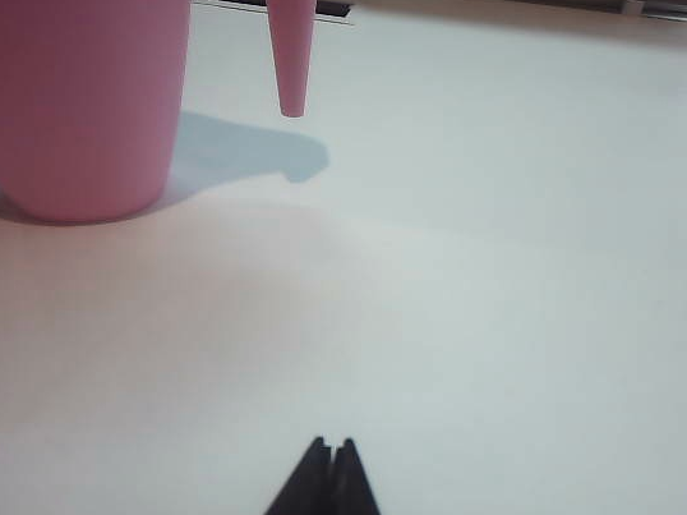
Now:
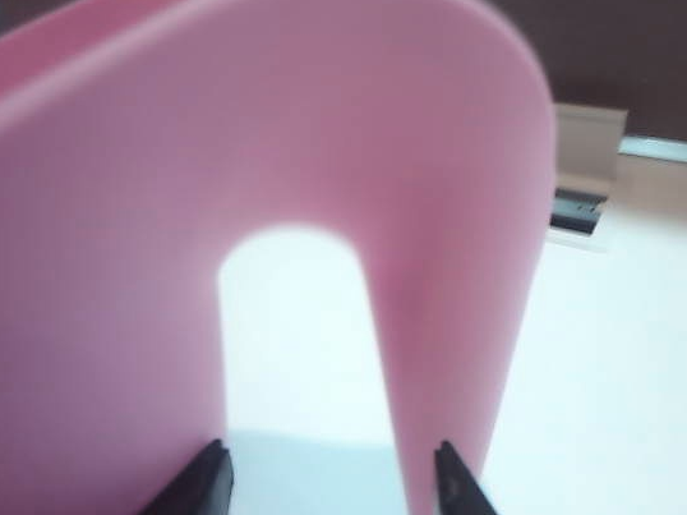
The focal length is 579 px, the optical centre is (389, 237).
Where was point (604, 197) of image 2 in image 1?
[352, 3]
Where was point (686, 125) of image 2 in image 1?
out of view
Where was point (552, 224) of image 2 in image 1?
[320, 13]
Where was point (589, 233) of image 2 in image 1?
[344, 16]
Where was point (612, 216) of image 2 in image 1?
[357, 10]
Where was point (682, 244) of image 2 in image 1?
[397, 21]
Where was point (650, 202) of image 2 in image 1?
[381, 4]
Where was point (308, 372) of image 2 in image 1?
hidden
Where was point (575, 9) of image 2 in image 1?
out of view
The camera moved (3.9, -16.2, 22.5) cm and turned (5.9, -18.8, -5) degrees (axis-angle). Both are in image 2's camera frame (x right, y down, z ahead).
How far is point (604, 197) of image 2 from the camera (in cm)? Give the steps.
Match in image 1: (352, 3)
Lens distortion: small
Corrected for the turn = (352, 3) rotated by (-5.9, 18.8, 5) degrees = (562, 69)
Parallax in y = 69 - 197 = -128 px
Pixels from centre = 69 - 237 = -168 px
Depth = (focal length * move down - pixels from centre * move ahead) / parallax = (579 * (-16.2) - (-168) * 22.5) / (-128) = (-9379.8 - (-3780)) / (-128) = -5599.8 / (-128) = 43.7 cm
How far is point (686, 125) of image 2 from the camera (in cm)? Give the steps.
Match in image 1: out of view, so can't triangulate
Depth by eye ~ 45.9 cm
